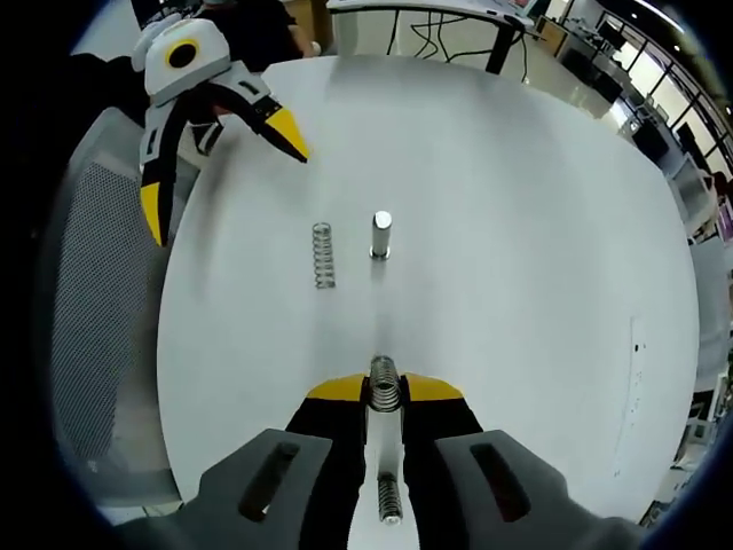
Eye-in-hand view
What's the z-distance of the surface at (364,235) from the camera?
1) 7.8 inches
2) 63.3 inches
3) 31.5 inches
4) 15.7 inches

1

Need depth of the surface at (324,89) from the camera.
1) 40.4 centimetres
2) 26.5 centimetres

2

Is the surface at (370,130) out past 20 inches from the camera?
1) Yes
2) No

2

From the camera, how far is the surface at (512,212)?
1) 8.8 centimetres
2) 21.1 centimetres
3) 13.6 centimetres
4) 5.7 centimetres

2

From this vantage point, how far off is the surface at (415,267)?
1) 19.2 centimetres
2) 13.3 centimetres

1

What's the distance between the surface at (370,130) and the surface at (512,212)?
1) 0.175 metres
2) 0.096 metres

1

